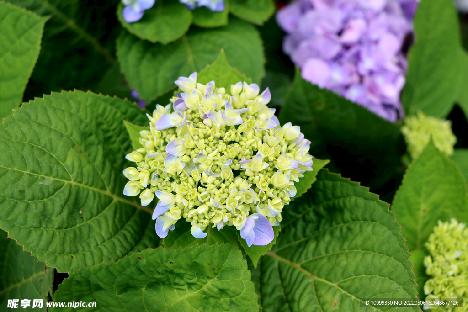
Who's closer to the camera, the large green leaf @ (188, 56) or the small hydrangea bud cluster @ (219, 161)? The small hydrangea bud cluster is the nearer one.
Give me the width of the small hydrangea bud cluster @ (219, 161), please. Maybe 93 mm.
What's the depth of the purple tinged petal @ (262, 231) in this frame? Around 208 mm.
